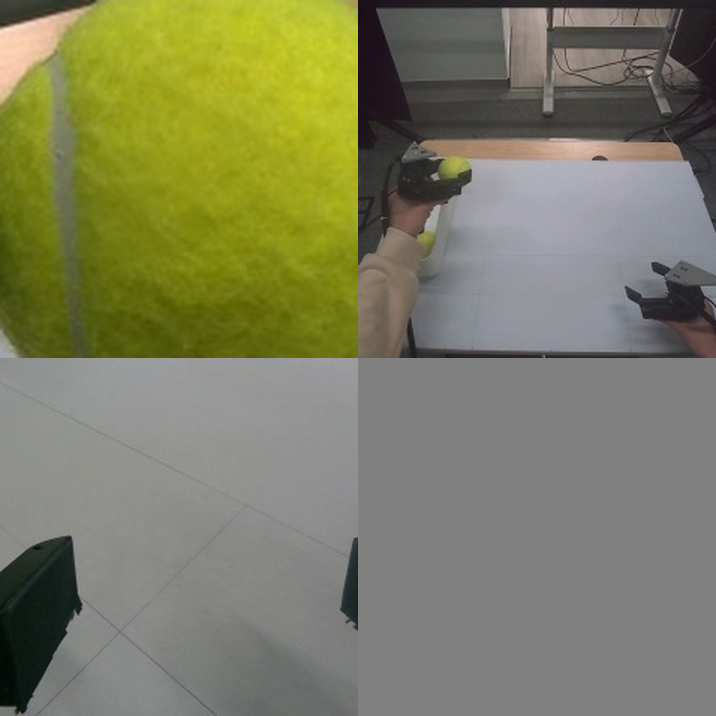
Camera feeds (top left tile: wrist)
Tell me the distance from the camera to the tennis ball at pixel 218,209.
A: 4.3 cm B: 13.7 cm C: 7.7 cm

C: 7.7 cm

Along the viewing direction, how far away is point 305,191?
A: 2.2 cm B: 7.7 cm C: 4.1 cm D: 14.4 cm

B: 7.7 cm

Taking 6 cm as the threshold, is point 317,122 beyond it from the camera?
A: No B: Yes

B: Yes

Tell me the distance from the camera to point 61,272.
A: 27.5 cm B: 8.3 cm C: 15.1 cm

B: 8.3 cm

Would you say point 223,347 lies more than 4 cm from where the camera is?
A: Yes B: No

A: Yes

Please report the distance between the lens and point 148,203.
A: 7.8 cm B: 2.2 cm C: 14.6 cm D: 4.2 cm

A: 7.8 cm

